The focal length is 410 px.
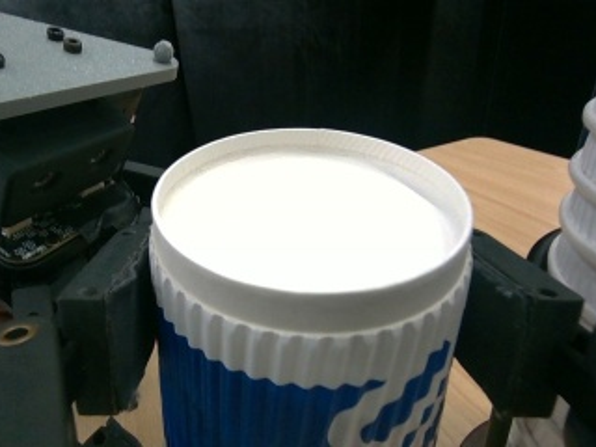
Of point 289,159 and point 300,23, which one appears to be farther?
point 300,23

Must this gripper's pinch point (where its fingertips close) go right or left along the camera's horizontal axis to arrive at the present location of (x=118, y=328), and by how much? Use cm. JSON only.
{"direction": "left", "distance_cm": 2.9}

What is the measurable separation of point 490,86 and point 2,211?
1.560 m

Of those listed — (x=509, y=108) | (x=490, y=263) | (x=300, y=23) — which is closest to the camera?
(x=490, y=263)

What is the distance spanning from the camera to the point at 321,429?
6.5 centimetres

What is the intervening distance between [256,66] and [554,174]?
34.55 inches

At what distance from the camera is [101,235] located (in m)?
0.133

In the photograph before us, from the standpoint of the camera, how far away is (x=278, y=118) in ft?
4.131

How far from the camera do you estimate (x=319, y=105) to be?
129.7 cm

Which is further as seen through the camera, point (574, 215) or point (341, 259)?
point (574, 215)

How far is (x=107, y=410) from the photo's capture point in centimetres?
6.7

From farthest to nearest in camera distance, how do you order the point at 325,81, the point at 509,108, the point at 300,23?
1. the point at 509,108
2. the point at 325,81
3. the point at 300,23

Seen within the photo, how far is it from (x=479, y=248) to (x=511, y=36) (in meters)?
1.494

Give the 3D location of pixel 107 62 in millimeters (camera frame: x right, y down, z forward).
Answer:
(-50, -42, 101)

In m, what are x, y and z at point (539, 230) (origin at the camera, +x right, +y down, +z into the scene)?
(0.223, 0.006, 0.397)

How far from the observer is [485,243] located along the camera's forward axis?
0.295 ft

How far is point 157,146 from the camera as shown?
3.687 feet

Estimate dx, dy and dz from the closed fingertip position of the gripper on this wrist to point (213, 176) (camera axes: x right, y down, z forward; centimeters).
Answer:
(-1.7, -1.7, -2.5)

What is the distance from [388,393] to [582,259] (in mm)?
81

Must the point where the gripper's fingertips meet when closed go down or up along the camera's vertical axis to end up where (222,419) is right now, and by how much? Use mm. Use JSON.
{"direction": "down", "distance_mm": 27}

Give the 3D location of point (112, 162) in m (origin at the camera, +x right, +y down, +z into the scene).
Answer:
(-0.063, -0.021, 0.132)

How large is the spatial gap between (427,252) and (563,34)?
1459 millimetres

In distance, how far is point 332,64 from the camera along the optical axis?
1.254 metres

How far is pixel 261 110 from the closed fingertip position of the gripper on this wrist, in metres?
1.171

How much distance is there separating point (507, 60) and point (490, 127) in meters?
0.220

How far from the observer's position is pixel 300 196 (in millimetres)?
83

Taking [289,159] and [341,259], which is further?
[289,159]
